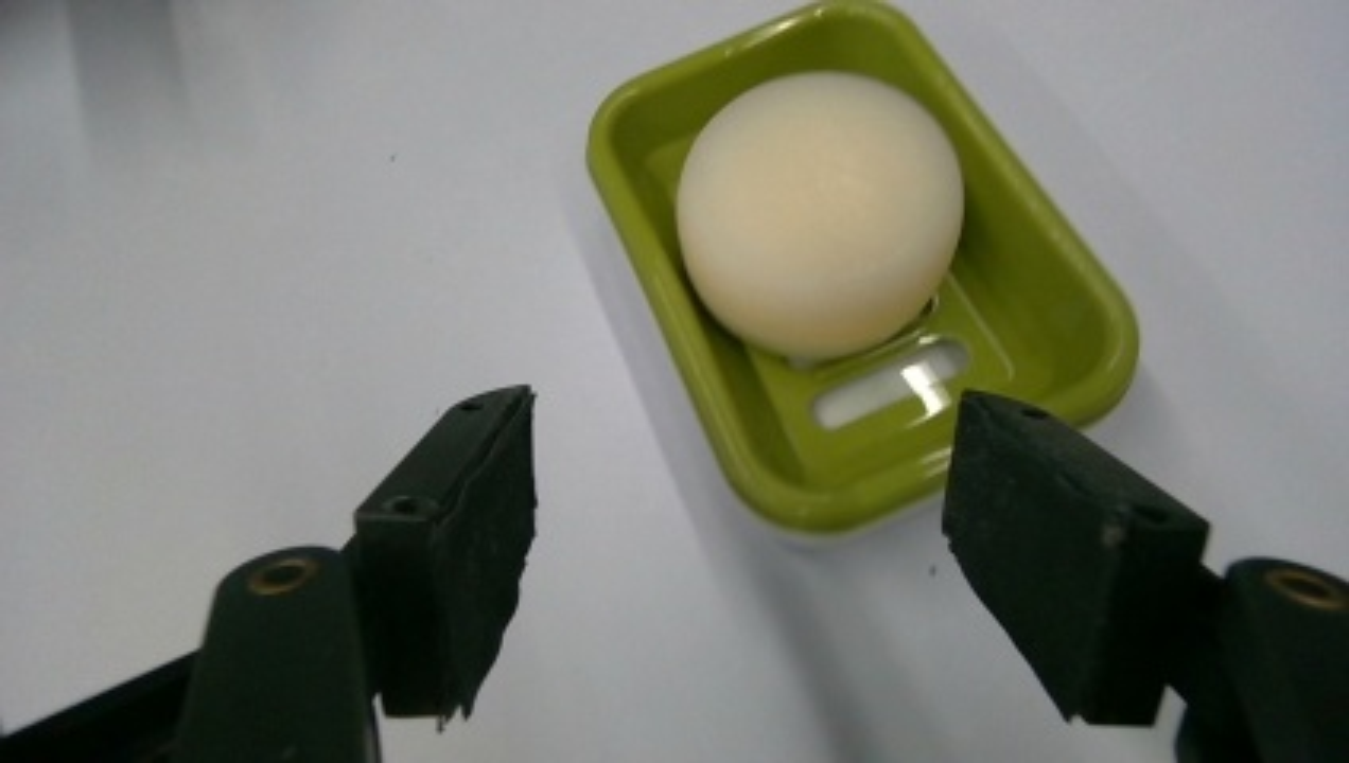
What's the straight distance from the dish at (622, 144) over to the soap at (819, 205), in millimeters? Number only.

64

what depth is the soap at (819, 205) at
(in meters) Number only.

0.15

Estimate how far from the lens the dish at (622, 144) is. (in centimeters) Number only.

19

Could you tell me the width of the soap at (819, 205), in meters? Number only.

0.07

